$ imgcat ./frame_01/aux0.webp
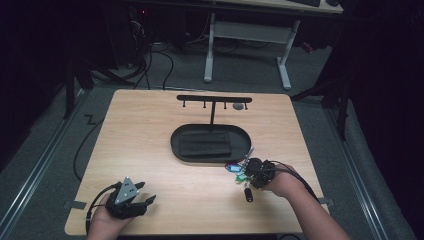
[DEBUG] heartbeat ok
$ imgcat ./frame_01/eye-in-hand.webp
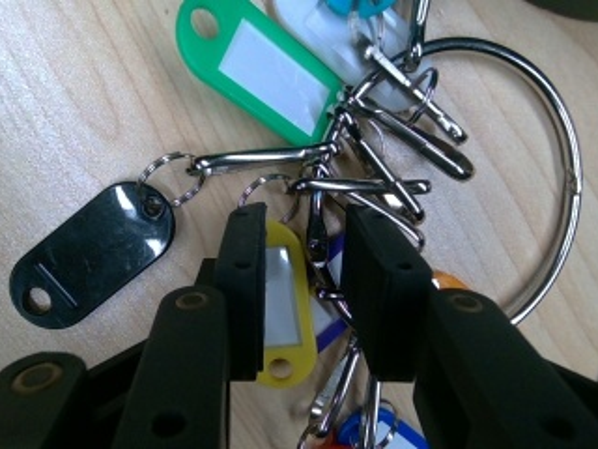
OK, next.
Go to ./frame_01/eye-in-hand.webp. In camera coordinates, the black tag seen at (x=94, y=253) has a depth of 10.5 cm.
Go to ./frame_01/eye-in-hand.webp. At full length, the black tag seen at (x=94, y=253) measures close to 4.9 cm.
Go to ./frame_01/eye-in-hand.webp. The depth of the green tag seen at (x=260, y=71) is 10.0 cm.
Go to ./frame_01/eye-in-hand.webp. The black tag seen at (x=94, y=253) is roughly 2.2 cm across.
